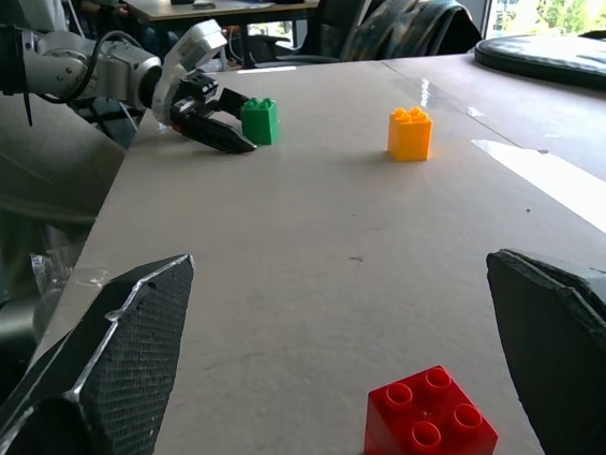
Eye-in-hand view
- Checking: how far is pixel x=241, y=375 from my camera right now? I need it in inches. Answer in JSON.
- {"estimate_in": 7.8}
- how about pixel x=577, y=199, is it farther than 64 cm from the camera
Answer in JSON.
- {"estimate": false}
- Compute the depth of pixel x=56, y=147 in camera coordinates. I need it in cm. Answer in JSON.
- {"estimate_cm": 57.2}
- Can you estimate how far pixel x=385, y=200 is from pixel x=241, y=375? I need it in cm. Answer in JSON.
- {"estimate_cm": 18.3}
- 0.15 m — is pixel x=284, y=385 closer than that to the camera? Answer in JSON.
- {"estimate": false}
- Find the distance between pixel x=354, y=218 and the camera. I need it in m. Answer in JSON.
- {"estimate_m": 0.307}
